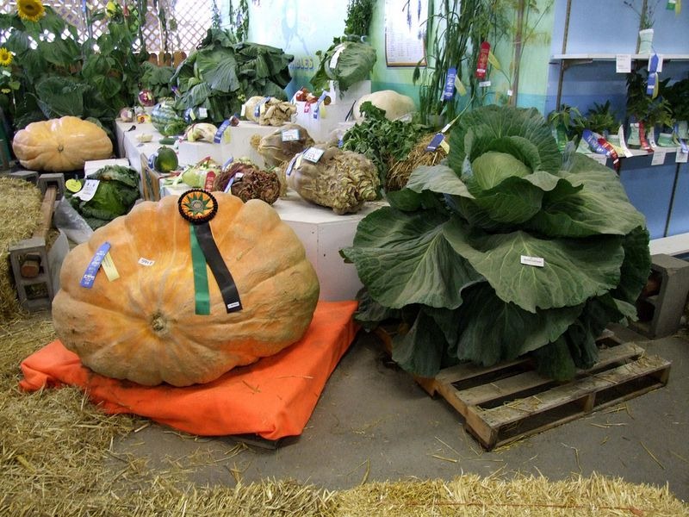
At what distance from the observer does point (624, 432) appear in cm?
194

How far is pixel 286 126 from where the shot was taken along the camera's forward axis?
11.1 ft

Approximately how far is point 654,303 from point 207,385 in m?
2.15

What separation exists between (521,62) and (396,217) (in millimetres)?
1356

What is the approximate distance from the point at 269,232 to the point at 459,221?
29.4 inches

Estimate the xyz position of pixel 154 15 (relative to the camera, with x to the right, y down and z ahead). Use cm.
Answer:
(-298, -380, 823)

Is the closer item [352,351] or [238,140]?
[352,351]

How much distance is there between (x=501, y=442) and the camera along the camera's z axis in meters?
1.84

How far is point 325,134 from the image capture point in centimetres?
400

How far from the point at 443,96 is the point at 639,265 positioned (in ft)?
5.68

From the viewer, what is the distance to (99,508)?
1.52 metres

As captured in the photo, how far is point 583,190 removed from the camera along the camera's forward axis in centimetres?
201

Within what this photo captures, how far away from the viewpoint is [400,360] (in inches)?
81.0

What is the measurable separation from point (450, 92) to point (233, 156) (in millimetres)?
1633

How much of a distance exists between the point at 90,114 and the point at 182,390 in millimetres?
5829

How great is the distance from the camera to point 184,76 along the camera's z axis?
19.6ft

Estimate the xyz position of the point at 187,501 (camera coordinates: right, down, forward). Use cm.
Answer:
(-47, 72, 156)

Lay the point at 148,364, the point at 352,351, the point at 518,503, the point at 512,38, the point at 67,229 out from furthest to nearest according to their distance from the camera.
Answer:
1. the point at 67,229
2. the point at 512,38
3. the point at 352,351
4. the point at 148,364
5. the point at 518,503

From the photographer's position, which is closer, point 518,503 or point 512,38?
point 518,503

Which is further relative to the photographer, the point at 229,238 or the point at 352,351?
the point at 352,351

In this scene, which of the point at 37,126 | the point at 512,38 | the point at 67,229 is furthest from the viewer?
the point at 37,126

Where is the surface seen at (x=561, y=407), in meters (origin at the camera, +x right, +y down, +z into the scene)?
(0.87, 0.60, 2.10)

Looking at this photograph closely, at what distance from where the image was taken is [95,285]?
187 centimetres
